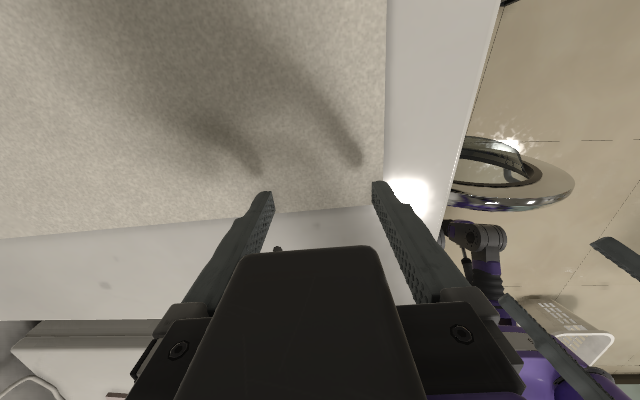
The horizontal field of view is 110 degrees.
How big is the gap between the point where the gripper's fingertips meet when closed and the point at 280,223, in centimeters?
7.1

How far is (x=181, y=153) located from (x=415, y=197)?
207mm

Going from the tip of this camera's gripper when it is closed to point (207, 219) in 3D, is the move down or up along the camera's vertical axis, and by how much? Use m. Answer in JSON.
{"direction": "down", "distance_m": 0.021}

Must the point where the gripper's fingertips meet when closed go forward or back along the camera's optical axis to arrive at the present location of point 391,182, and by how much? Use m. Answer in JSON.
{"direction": "forward", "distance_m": 0.033}

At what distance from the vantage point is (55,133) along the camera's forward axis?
7.04 inches

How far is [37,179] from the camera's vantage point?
0.641ft

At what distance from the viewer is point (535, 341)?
185 millimetres

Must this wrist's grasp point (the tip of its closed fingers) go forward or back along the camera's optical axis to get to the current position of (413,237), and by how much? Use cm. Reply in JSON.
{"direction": "back", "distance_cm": 6.9}

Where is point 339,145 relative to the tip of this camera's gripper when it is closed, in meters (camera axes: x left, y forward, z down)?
(-0.014, 0.012, -0.041)

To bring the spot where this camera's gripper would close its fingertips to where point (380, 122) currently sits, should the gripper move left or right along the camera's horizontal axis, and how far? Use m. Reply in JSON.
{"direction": "right", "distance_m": 0.045}

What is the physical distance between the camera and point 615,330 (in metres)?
1.633

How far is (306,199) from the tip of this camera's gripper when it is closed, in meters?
0.037

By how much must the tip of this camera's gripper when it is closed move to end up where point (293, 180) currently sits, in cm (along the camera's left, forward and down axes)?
(2.4, 2.6, -1.4)

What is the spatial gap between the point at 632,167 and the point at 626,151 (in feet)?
0.356

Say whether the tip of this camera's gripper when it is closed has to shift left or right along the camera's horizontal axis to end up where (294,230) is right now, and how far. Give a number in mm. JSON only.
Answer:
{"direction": "left", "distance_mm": 27}

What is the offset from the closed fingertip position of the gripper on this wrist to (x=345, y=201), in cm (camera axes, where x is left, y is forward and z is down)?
(-2.1, 3.5, 0.4)

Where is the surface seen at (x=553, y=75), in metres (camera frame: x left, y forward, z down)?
(-0.938, 0.905, -0.500)

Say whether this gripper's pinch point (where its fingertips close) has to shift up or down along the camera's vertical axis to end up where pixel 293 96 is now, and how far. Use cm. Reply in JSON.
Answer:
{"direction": "up", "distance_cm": 7.4}

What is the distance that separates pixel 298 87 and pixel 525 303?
2028 mm

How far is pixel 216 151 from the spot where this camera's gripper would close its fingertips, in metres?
0.095
